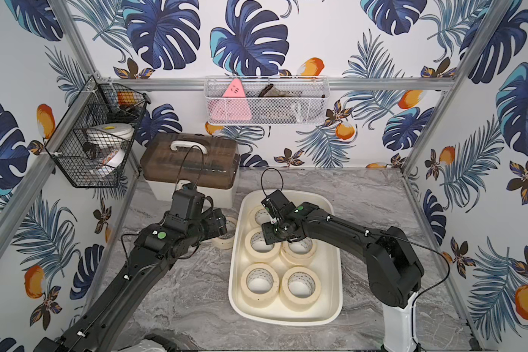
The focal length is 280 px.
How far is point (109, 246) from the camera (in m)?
1.049
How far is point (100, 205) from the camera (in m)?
1.016
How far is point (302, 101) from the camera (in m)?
0.953
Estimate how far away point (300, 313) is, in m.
0.850
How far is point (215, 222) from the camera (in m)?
0.693
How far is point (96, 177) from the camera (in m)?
0.774
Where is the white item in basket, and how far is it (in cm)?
(113, 139), 81.9 cm
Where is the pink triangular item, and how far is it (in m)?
(234, 107), 0.886 m
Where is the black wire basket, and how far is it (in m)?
(93, 149), 0.958 m
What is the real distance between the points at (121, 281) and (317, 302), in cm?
56.6
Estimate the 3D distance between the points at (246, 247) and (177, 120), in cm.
55.8
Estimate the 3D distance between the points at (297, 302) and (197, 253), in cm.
38.0
